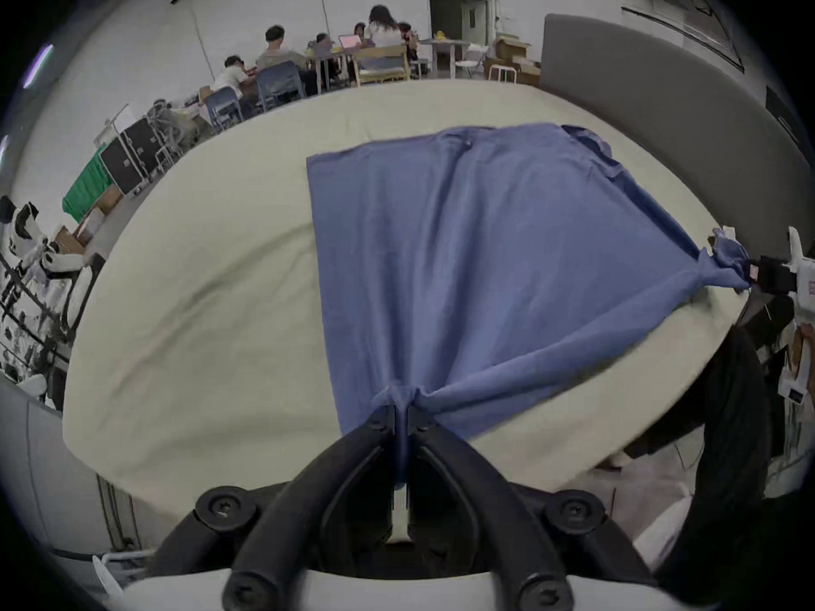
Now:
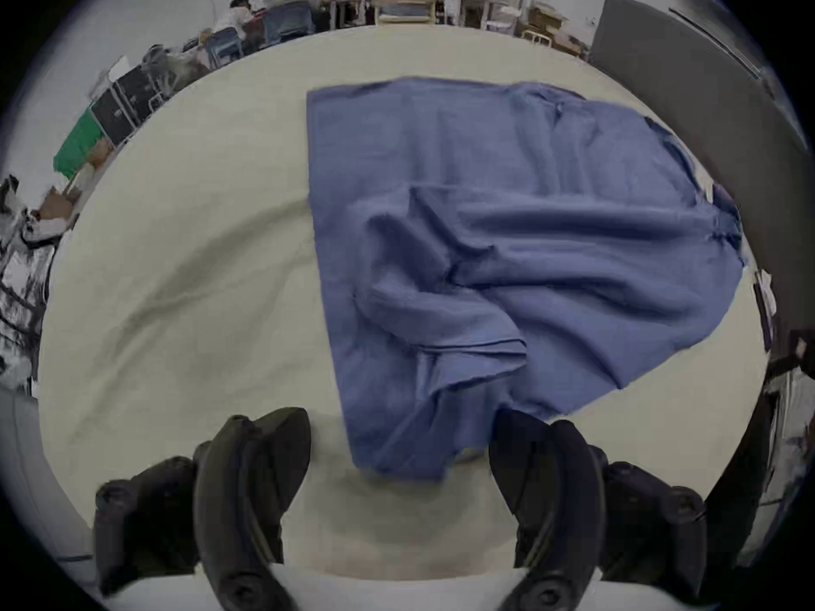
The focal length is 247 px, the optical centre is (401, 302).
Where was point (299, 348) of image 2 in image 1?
[312, 274]
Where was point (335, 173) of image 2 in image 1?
[329, 204]
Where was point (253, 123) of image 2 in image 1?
[276, 178]
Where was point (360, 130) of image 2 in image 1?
[341, 181]
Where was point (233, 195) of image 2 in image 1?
[273, 218]
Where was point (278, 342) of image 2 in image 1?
[303, 273]
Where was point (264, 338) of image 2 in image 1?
[296, 273]
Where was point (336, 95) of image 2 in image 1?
[327, 159]
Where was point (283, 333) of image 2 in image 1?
[305, 269]
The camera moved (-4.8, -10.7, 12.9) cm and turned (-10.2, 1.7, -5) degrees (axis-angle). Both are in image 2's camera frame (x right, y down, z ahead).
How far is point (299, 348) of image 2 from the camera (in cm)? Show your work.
In image 1: (312, 274)
Lens distortion: small
Without the rotation = (312, 274) rotated by (10.2, -1.7, 5) degrees = (305, 219)
Disparity in y = 219 − 348 = -129 px
Pixels from centre = 219 − 302 = -83 px
Depth = (focal length × move down − pixels from centre × move ahead) ÷ disparity = (247 × (-10.7) − (-83) × 12.9) ÷ (-129) = (-2642.9 − (-1070.7)) ÷ (-129) = -1572.2 ÷ (-129) = 12.2 cm
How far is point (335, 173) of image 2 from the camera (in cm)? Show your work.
In image 1: (329, 204)
Lens distortion: too large to triangulate
Depth by eye ≈ 15.7 cm
